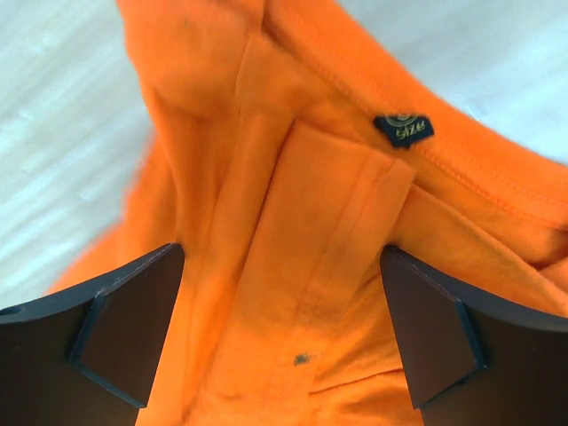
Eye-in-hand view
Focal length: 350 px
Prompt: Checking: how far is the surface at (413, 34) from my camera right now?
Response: Its depth is about 0.128 metres.

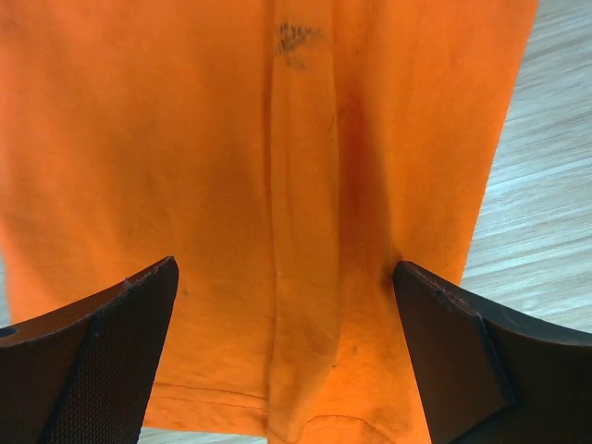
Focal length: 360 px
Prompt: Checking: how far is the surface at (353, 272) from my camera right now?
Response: Its depth is about 0.153 metres.

